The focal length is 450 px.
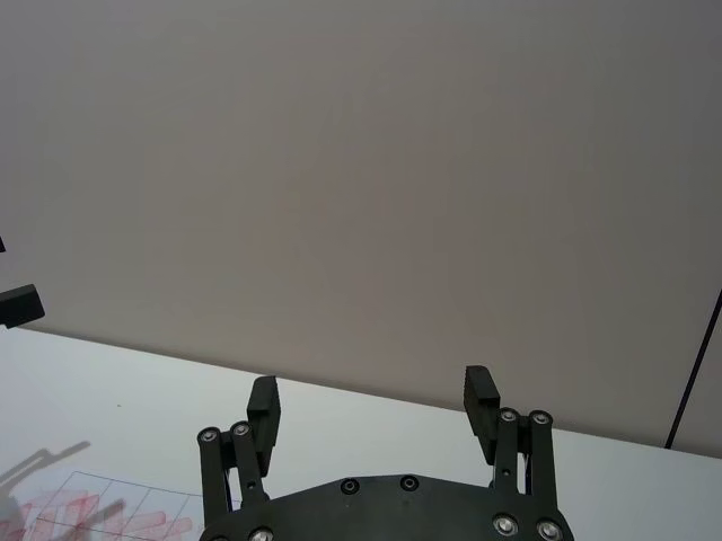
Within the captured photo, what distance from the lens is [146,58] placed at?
380 millimetres

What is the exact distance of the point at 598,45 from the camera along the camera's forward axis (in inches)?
11.40

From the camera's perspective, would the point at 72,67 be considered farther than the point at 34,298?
Yes

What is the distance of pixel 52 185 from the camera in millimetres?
451

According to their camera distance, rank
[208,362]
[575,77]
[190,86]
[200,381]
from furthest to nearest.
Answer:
1. [208,362]
2. [200,381]
3. [190,86]
4. [575,77]

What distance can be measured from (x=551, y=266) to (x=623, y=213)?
0.208 ft

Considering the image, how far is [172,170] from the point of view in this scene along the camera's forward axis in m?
0.416

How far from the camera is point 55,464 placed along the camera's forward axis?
354 millimetres

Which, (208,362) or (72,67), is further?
(208,362)

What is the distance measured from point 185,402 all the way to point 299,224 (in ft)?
0.652

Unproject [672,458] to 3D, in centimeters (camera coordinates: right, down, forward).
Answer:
(26.0, 15.7, 36.8)

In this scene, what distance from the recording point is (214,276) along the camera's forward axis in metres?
0.446

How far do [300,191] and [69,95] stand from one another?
0.238 m

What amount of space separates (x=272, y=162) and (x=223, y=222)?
0.080m

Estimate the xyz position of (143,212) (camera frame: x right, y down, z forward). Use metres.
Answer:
(-0.218, -0.059, 0.443)

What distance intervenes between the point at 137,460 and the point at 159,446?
0.062ft

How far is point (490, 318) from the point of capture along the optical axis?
0.382m

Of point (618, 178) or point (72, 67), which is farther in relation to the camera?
point (72, 67)

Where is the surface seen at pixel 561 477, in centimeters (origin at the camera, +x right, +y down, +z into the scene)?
(16.0, 16.6, 35.4)

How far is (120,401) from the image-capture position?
412 millimetres

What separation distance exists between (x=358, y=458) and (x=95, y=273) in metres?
0.348

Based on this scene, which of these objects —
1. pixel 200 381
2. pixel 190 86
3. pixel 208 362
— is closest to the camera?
pixel 190 86

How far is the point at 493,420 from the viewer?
145 mm
